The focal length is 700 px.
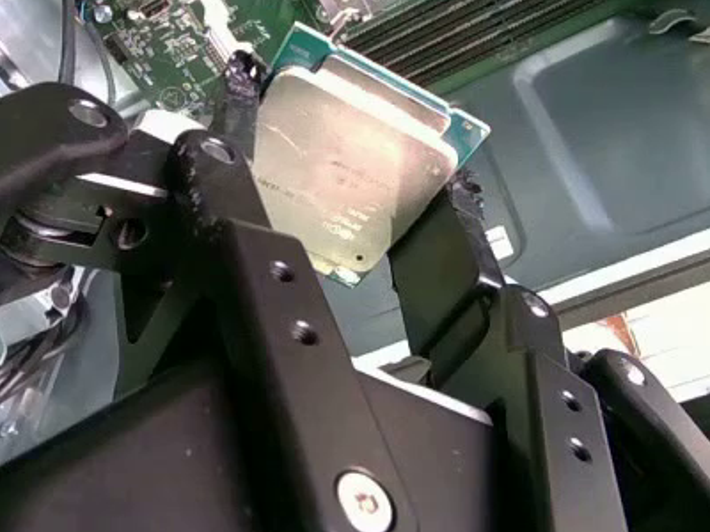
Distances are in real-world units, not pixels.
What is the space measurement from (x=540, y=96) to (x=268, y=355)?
260mm

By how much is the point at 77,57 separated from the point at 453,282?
26.2 centimetres

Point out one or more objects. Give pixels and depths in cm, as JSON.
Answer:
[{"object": "cpu", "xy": [348, 178], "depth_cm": 14.5}]

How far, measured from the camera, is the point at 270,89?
135mm

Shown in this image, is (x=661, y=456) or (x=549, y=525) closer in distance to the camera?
(x=549, y=525)

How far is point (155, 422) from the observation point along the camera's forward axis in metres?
0.070

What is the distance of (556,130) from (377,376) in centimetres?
21.9

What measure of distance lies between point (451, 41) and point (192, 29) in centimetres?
11.7

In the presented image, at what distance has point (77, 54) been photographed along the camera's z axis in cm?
32.0

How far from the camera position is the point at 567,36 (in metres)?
0.317

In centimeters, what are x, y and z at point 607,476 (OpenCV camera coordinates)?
(3.0, 2.5, 9.0)

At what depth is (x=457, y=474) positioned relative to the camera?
8.5 centimetres

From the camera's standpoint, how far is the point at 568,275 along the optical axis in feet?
0.743

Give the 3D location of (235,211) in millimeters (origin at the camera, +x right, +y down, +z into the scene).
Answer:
(-17, -8, 99)

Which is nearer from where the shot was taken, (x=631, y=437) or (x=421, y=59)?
(x=631, y=437)

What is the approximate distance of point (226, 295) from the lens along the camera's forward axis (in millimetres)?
85

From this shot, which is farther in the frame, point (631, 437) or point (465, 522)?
point (631, 437)

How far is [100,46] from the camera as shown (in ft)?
1.016
